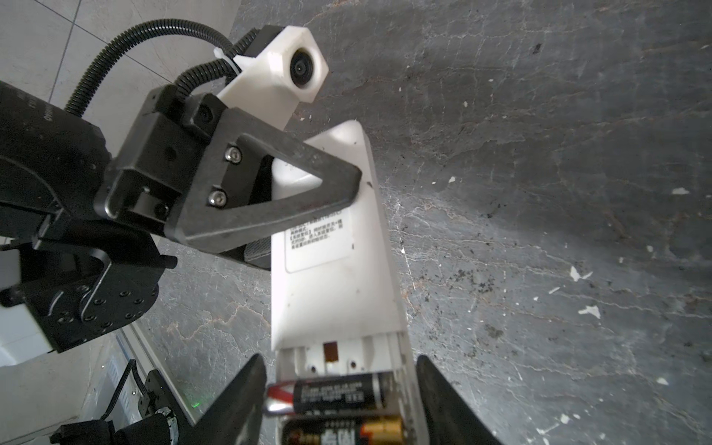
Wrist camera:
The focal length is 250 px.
Wrist-cam up/down from the tool axis toward the remote control at (335, 284) ... Up.
forward gap from the gripper tips along the approach axis to the remote control at (335, 284) ... 1.2 cm.
